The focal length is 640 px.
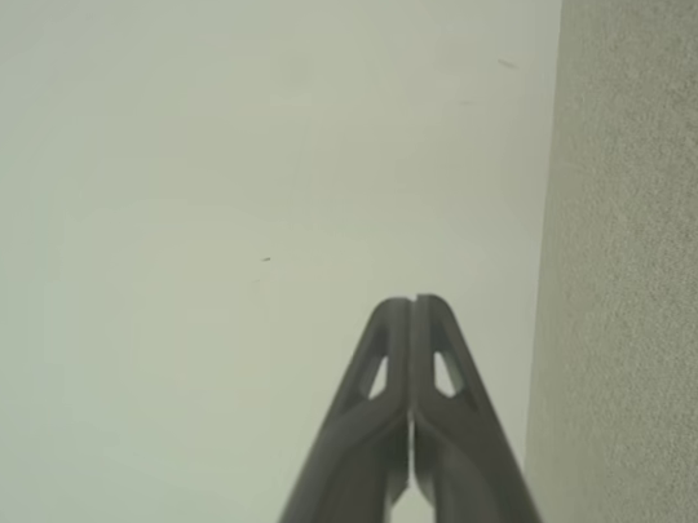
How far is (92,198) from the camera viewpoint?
525 mm

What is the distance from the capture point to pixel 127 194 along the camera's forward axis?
52.3 centimetres

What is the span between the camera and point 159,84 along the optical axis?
1.621ft

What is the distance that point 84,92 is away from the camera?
0.497 meters

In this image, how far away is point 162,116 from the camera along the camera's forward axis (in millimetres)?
500
